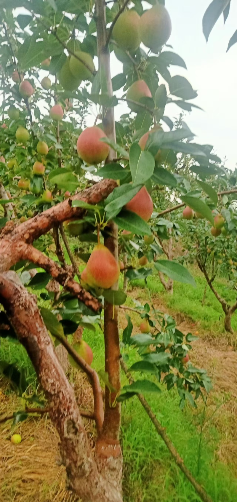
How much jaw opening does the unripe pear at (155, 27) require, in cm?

Approx. 6.7cm

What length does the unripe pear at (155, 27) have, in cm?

Approx. 9.8cm

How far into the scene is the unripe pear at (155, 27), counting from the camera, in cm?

Approx. 70.5cm

